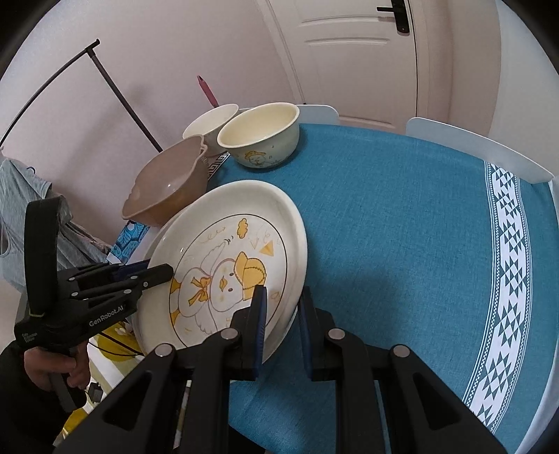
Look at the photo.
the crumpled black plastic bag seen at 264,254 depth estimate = Not visible.
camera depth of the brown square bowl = 34.3 cm.
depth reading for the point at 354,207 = 20.9 cm.
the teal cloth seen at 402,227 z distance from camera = 18.2 cm.
